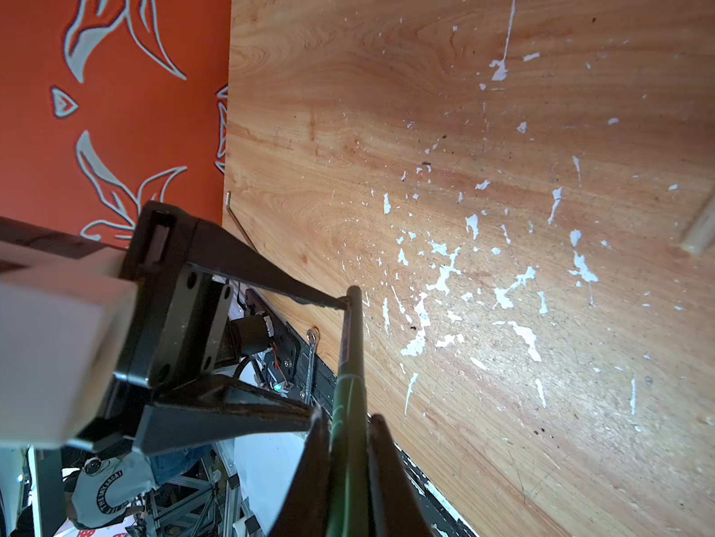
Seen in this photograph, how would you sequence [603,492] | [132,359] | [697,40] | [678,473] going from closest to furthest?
[132,359] → [697,40] → [678,473] → [603,492]

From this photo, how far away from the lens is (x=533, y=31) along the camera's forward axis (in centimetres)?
20.5

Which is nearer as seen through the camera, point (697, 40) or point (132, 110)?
point (697, 40)

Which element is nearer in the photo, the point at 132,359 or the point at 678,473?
the point at 132,359

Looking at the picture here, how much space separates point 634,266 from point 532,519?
0.19m

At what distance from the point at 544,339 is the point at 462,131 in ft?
0.54

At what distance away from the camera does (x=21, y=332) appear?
0.06 m

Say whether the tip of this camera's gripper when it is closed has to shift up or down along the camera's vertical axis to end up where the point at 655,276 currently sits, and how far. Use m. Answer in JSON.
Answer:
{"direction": "up", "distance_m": 0.044}

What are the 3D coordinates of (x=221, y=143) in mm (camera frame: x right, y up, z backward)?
(-309, 266, -667)

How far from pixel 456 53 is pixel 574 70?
0.09 meters

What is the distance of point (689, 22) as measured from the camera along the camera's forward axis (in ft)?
0.51

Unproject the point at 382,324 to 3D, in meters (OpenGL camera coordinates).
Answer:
(0.027, -0.058, -0.337)

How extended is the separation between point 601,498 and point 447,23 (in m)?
0.35

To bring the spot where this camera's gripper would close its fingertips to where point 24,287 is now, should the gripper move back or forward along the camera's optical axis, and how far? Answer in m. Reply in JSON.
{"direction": "back", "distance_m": 0.037}

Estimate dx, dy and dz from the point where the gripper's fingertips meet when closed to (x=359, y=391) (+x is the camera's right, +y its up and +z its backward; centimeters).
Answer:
(0.4, 0.6, -1.6)

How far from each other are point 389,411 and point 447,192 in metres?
0.23

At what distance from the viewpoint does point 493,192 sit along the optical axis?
0.23 metres

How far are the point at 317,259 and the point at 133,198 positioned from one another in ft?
1.50

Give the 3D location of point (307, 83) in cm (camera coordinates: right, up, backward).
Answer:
(-6.8, 23.4, -39.7)

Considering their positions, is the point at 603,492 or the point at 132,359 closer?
the point at 132,359

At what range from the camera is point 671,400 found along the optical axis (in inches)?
6.96

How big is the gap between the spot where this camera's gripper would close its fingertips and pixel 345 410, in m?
0.008

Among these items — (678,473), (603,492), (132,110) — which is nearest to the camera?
(678,473)

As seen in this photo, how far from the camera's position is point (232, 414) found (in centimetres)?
13.6

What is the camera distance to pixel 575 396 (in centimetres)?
21.0

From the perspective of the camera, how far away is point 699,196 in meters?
0.16

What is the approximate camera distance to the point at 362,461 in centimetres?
7.9
